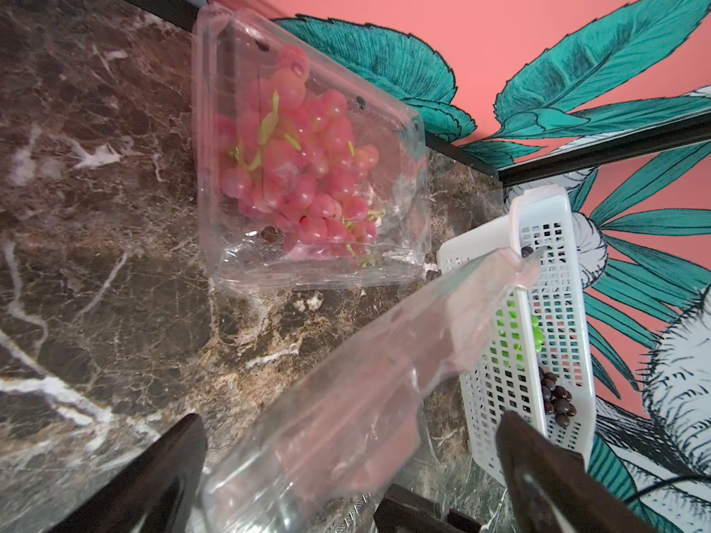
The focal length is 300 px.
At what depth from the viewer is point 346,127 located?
8.01 inches

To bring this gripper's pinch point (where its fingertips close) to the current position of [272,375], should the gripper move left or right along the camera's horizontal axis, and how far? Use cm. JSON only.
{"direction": "left", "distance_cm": 5.7}

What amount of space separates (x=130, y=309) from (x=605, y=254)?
662 mm

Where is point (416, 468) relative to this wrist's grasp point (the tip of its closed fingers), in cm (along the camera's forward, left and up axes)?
(23.0, -6.7, -15.4)

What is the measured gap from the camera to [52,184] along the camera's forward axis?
0.453ft

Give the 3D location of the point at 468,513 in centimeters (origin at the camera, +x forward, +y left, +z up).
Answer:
(39.6, -14.4, -29.6)

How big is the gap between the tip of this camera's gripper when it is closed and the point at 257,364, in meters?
0.13

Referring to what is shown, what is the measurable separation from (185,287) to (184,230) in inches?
1.27

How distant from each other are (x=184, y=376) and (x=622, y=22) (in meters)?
0.44

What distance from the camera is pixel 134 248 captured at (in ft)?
0.53

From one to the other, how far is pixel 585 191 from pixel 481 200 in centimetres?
21.2

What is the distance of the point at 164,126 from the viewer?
173 mm

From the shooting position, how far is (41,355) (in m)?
0.13

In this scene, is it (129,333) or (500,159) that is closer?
(129,333)

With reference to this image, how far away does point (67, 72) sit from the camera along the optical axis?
0.470 ft

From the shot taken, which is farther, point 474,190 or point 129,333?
point 474,190

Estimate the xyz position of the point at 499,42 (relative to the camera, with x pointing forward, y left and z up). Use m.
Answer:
(0.282, -0.136, 0.199)

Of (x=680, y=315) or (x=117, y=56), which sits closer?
(x=117, y=56)

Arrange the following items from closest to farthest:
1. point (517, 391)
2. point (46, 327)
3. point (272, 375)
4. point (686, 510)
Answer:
point (46, 327)
point (272, 375)
point (517, 391)
point (686, 510)

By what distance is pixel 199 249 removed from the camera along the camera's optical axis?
0.18m

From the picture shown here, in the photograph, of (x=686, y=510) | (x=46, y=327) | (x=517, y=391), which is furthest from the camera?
(x=686, y=510)

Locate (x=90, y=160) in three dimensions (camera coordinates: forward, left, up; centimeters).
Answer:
(14.8, 13.6, 5.1)

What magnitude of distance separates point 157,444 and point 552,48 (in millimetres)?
410

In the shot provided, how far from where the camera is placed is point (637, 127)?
46.6cm

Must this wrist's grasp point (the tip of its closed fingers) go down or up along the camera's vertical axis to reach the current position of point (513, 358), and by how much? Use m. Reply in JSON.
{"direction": "down", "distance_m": 0.039}

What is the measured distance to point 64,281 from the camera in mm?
139

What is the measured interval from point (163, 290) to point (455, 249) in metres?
0.29
